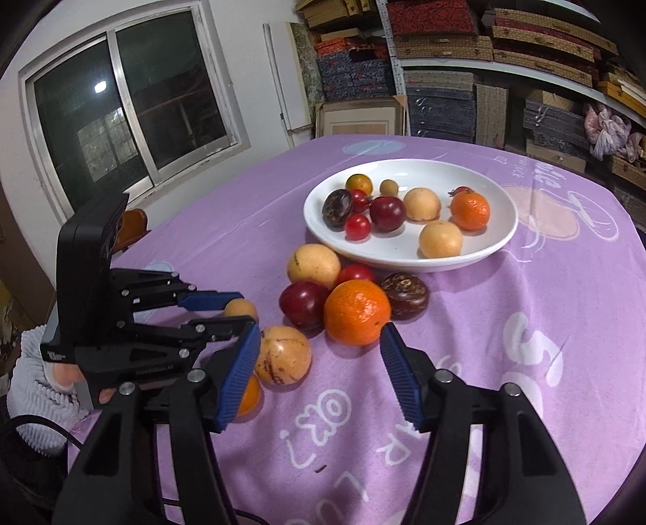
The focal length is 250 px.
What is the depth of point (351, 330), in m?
0.16
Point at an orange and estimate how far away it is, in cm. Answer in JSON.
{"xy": [357, 311], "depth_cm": 15.8}
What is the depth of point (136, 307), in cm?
16.6
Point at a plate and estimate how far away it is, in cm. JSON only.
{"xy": [500, 238], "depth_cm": 18.7}
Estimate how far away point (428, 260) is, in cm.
17.7
